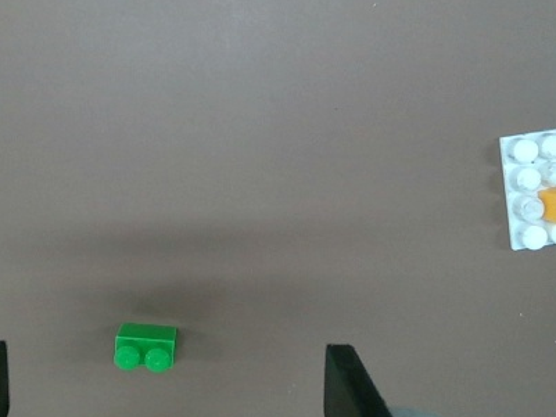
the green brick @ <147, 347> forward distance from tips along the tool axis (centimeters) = 38.9
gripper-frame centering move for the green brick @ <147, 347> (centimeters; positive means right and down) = [-4.8, 17.8]
